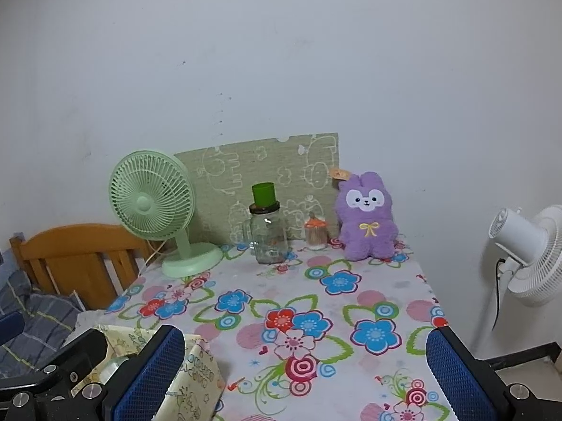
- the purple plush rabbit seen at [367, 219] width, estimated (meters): 0.130
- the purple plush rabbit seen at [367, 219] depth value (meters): 0.657
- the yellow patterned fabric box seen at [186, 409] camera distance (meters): 0.259
